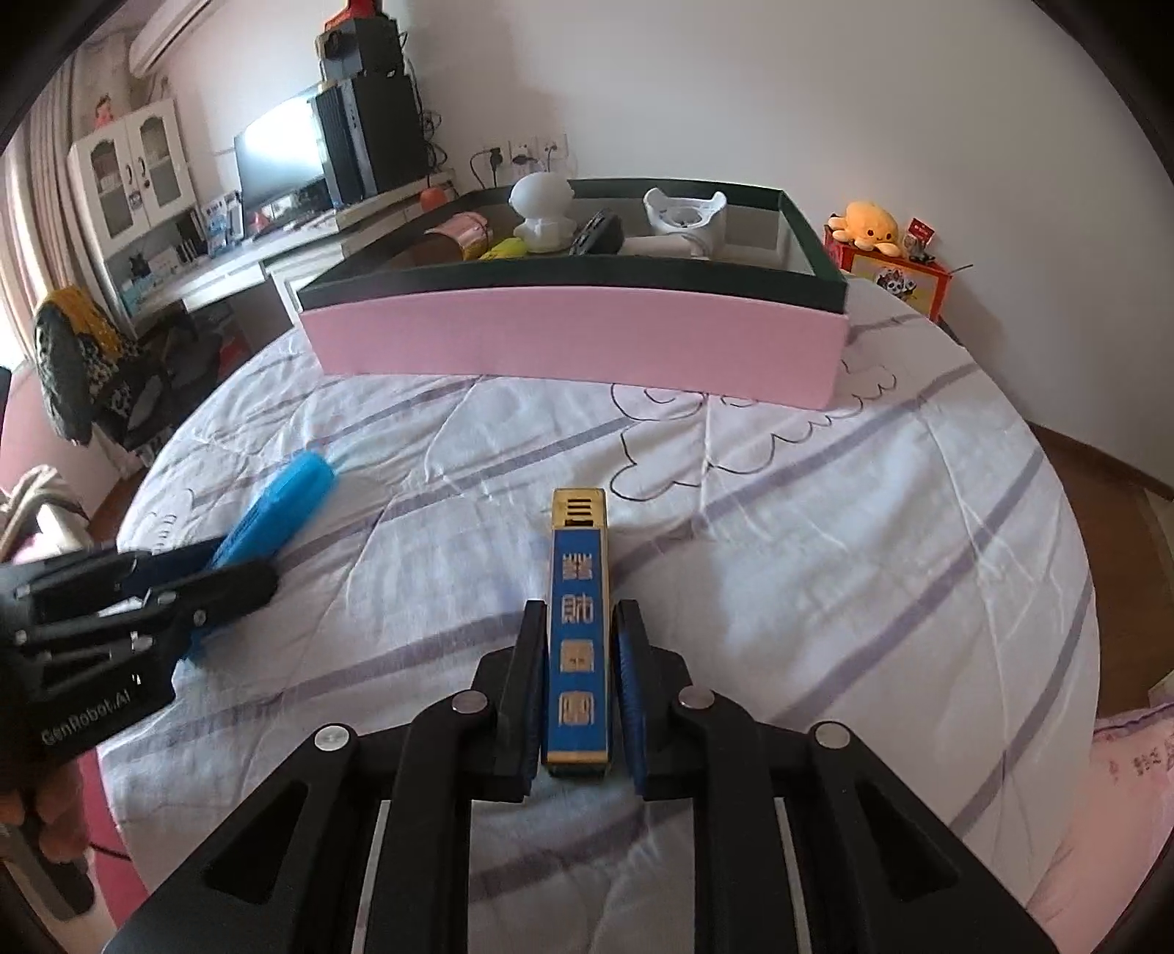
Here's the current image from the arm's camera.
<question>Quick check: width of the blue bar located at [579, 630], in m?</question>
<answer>0.014 m</answer>
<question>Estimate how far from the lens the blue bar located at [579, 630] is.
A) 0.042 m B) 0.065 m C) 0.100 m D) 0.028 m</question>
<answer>C) 0.100 m</answer>
